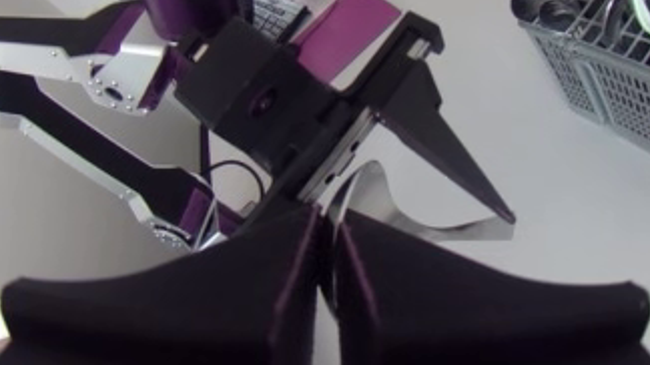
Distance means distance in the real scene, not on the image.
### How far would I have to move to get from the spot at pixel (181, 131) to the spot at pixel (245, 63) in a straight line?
around 3.063 m

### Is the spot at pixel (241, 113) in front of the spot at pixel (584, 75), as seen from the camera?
yes

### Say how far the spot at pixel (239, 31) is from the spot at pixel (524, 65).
around 0.386 m

